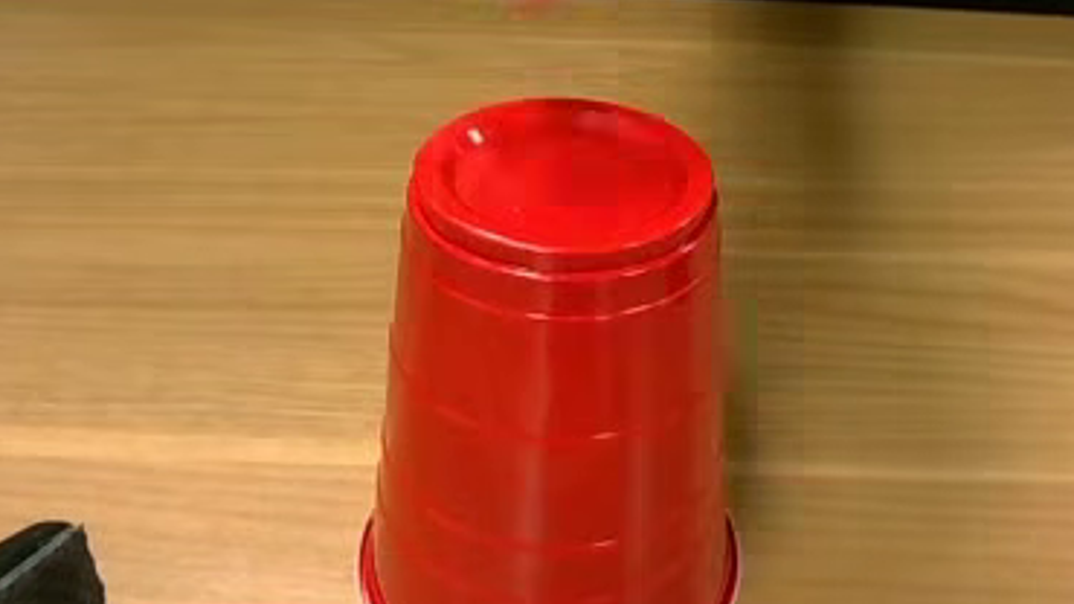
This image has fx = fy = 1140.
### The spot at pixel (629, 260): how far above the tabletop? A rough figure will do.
0.11 metres

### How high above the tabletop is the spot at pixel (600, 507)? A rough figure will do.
0.06 metres

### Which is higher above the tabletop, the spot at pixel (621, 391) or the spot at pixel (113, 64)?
the spot at pixel (621, 391)

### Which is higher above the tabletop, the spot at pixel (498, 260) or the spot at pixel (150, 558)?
the spot at pixel (498, 260)

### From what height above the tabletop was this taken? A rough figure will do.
0.23 metres

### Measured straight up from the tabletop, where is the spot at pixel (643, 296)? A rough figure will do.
0.11 metres

